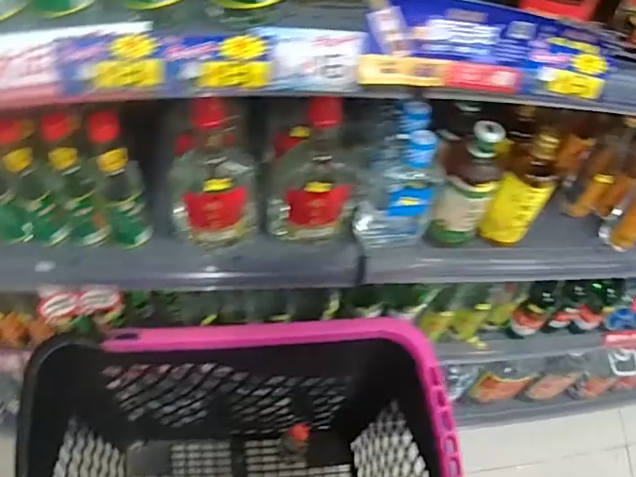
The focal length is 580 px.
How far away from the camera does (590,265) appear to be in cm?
82.5

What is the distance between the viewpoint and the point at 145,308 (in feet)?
3.145

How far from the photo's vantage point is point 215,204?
64.5cm

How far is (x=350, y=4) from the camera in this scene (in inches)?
19.38

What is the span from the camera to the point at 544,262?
813 millimetres

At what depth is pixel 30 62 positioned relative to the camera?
0.415 meters

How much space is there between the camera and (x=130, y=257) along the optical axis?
72.2 cm

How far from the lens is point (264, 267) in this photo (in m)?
0.768

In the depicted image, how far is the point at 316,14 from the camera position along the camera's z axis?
485 millimetres
